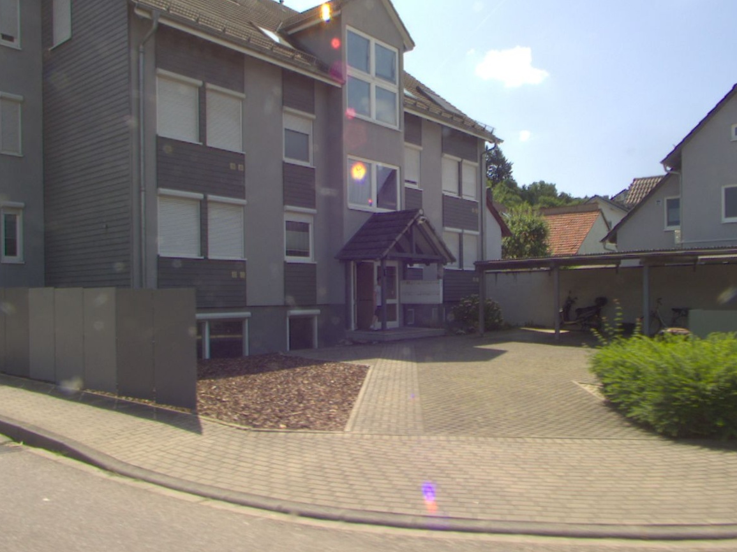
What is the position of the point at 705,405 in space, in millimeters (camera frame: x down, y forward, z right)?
(1318, 6496, 3566)

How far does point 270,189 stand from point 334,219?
231 centimetres

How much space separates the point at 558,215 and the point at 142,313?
144ft

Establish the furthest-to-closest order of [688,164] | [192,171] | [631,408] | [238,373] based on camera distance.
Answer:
[688,164], [192,171], [238,373], [631,408]

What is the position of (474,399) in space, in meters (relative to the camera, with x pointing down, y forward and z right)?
(1.67, 8.70, 1.49)

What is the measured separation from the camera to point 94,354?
9.02 meters

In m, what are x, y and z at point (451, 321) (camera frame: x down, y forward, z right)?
(1.66, 23.39, 3.12)

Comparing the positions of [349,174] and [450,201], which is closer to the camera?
[349,174]

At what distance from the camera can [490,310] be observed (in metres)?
22.0

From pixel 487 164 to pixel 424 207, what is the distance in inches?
193

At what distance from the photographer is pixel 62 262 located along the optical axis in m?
16.1

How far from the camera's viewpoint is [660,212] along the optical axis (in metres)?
27.1

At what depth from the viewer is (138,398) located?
8.31 metres

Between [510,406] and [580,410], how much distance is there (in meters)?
0.91

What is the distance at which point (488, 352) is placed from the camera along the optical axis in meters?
14.8

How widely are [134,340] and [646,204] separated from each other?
24.9m

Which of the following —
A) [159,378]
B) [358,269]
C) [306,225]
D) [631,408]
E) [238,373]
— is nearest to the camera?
[631,408]

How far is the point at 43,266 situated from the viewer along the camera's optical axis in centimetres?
1668

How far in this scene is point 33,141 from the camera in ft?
54.4

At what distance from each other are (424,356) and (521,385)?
380 centimetres

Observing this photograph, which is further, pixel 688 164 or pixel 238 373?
pixel 688 164

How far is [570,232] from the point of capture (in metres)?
45.1

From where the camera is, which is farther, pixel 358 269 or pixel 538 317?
pixel 538 317
